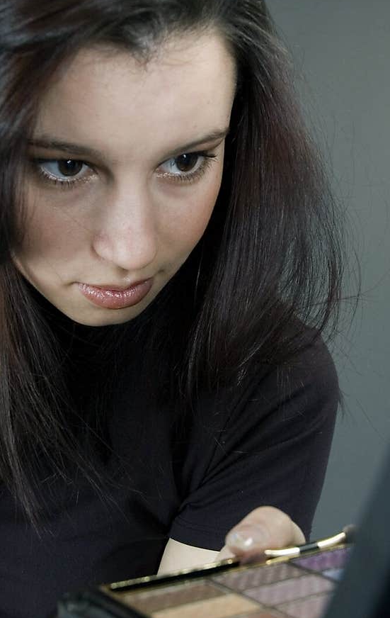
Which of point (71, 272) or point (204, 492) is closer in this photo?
point (71, 272)

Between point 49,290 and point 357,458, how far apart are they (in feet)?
3.94

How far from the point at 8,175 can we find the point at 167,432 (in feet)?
1.01

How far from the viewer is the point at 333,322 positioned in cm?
91

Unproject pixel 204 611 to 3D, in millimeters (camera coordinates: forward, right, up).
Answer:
(386, 4, -117)

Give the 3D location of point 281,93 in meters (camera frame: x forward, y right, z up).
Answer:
(0.76, 0.06, 0.16)

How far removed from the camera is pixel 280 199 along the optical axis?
80 cm

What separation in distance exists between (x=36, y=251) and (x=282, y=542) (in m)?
0.29

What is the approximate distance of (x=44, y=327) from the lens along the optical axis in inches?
30.9

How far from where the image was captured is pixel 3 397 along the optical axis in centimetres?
78

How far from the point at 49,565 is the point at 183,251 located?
303 mm

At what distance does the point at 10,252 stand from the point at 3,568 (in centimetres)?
30

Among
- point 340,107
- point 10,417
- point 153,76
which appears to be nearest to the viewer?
point 153,76

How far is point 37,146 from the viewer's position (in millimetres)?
613

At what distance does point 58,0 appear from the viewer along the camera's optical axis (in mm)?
575

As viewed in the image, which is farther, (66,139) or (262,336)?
(262,336)

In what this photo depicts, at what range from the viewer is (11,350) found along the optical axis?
77cm

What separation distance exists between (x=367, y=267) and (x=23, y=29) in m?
1.28

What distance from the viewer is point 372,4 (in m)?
1.76

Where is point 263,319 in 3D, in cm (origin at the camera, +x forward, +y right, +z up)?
(82, 6, -1)

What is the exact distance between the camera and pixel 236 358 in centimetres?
81

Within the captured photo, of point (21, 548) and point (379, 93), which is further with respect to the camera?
point (379, 93)

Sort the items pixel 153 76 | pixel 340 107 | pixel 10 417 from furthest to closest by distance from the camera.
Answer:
pixel 340 107 > pixel 10 417 > pixel 153 76
